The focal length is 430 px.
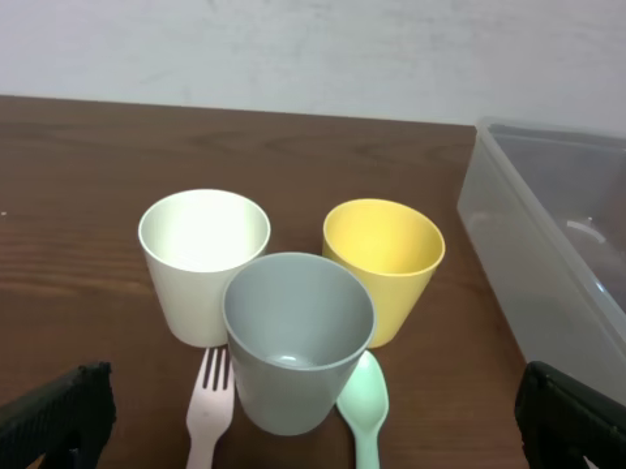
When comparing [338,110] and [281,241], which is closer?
[281,241]

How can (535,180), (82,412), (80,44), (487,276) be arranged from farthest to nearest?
(80,44) > (535,180) > (487,276) > (82,412)

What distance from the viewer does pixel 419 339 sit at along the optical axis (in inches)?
12.22

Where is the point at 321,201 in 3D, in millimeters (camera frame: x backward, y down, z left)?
(-437, -34, -9)

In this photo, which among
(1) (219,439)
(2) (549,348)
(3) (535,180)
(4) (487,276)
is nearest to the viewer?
(1) (219,439)

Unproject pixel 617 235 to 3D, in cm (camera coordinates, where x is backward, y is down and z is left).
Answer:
(-42.4, 0.1, -30.6)

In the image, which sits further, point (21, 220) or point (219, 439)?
point (21, 220)

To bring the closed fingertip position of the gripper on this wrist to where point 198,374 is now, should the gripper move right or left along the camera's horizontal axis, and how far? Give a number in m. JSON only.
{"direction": "left", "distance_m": 0.070}

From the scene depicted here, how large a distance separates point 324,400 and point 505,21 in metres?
0.550

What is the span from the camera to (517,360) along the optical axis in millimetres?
307

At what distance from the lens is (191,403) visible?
24.7cm

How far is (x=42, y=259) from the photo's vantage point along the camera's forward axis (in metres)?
0.326

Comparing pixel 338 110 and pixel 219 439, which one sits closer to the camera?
pixel 219 439

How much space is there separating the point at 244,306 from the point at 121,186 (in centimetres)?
25.0

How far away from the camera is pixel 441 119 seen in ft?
2.062

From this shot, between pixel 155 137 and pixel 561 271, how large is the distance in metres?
0.439

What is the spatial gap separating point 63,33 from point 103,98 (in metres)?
0.085

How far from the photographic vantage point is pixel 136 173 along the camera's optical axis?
1.433ft

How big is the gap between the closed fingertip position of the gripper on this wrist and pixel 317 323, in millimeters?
164

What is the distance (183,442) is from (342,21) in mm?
498

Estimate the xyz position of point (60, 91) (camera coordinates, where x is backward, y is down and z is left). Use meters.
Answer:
(-0.547, -0.186, 0.330)

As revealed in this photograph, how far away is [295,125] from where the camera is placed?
1.876ft

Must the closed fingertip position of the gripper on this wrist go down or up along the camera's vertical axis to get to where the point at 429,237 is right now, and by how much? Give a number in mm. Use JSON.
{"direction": "up", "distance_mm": 32}

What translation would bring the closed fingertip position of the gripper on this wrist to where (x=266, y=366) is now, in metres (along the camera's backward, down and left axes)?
(-0.097, 0.026, 0.020)

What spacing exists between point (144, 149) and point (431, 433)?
15.99 inches

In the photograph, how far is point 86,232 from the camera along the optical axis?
0.358m

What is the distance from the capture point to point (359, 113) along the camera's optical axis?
0.611m
